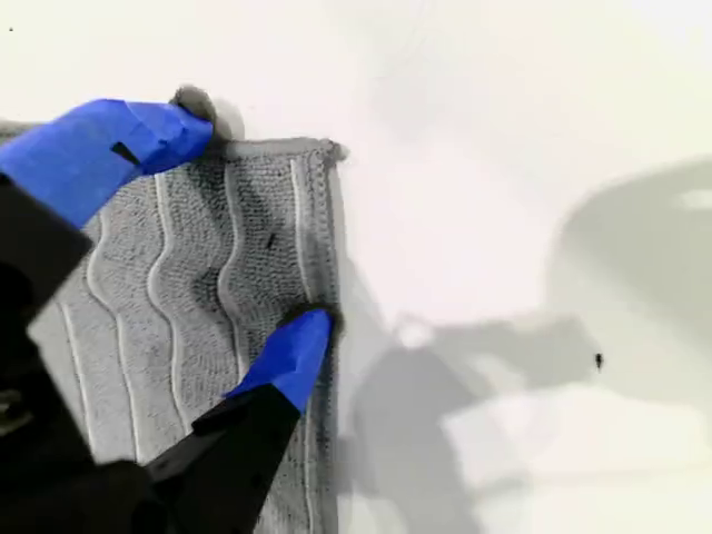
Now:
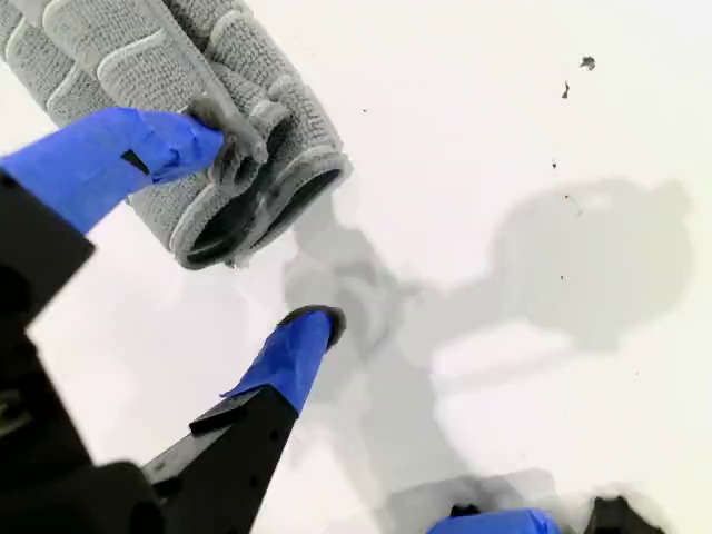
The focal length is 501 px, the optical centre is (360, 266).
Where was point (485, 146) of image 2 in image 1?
out of view
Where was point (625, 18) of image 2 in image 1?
out of view
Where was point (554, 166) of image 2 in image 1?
out of view
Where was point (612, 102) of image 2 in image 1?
out of view
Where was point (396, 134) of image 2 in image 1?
out of view
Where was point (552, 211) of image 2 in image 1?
out of view
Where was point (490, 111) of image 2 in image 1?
out of view
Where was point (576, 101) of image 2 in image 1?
out of view
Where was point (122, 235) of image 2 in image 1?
out of view
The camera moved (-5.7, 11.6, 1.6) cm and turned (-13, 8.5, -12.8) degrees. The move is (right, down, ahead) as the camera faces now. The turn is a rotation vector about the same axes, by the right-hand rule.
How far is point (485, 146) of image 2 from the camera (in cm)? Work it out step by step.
In image 1: out of view, so can't triangulate
Depth by eye ≈ 15.9 cm
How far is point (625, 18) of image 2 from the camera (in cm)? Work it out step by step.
In image 1: out of view, so can't triangulate
Depth by eye ≈ 13.3 cm
